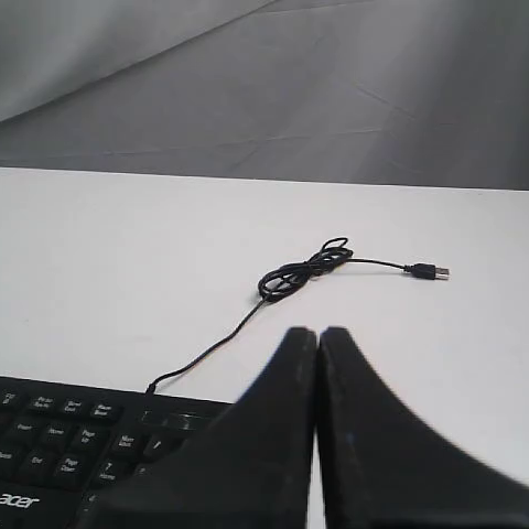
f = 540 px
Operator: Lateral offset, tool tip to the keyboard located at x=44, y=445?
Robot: Left 0.148 m
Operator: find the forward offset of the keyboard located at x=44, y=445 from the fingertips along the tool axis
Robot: ~0.148 m
